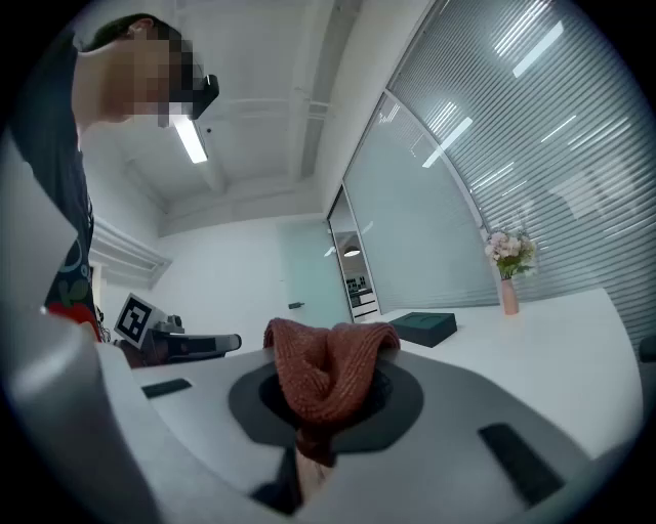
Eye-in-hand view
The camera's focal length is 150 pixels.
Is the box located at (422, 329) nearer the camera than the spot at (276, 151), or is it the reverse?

I'd say the box located at (422, 329).

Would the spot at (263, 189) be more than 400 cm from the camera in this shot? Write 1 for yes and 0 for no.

0

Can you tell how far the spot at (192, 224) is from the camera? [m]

Roughly 2.089 m.

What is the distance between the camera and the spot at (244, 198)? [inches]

Close to 96.1 in.

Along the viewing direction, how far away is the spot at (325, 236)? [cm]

249.4 cm, roughly.

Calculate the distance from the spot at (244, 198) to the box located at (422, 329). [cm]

I get 303.5 cm.

